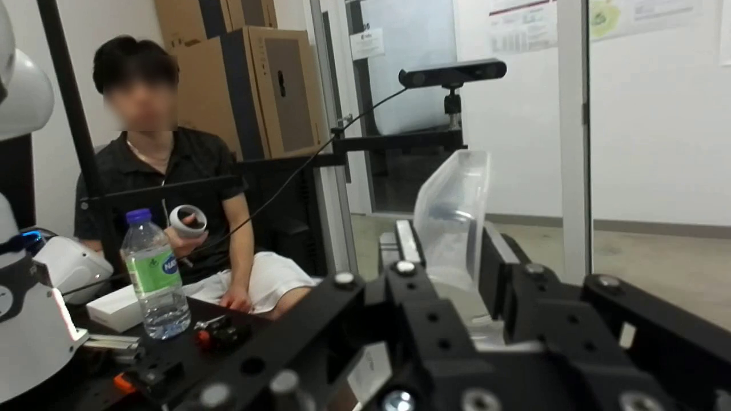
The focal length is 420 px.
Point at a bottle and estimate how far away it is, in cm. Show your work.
Location: (148, 256)
Opposite edges: (134, 211), (173, 335)
Apparent span = sqrt((173 - 134)^2 + (335 - 211)^2) = 130 px
Physical span ≈ 20.9 cm
Distance from the camera = focal length * physical span / apparent span = 420 * 20.9 / 130 = 67.5 cm
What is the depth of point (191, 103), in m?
2.698
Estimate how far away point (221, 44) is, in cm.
242.0
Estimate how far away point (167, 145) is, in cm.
157.9
